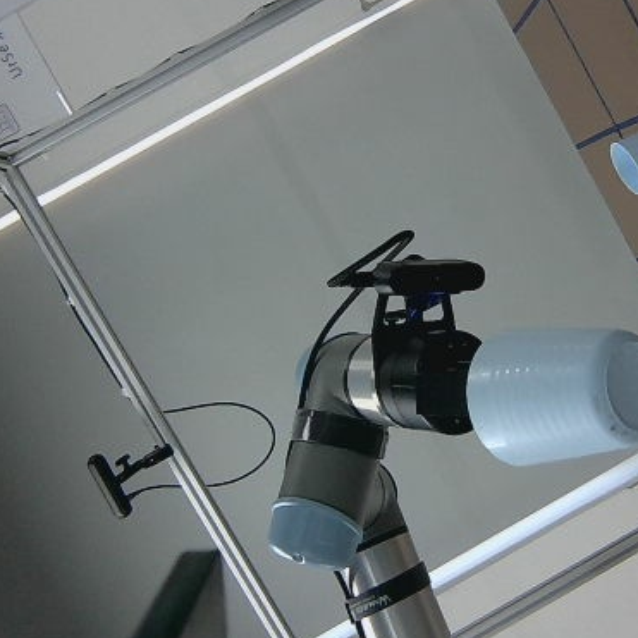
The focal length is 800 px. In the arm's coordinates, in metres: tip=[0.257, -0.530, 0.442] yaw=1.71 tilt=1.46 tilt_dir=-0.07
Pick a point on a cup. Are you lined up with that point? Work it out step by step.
Cup: at (558, 398)
Spot straight below the gripper: right of the image
Offset right in the image ≈ 0.015 m (as if seen from straight overhead; perspective puts the point's pixel left of the landing spot)
Offset up in the image ≈ -0.325 m
Image right, in the arm's axes = (cos(yaw), sin(yaw)) = (cos(1.71), sin(1.71)) = (-0.139, 0.990)
Image up, in the arm's axes = (-sin(yaw), cos(yaw)) = (-0.990, -0.139)
Move = offset right × image right + offset up × image up = 0.015 × (-0.139, 0.990) + (-0.325) × (-0.990, -0.139) = (0.320, 0.060) m
New position = tip + move = (0.257, -0.530) + (0.320, 0.060) = (0.577, -0.470) m
Distance to move = √(0.320² + 0.060²) = 0.326 m
Lined up (within 0.02 m)? 0.326 ≥ 0.02, so no
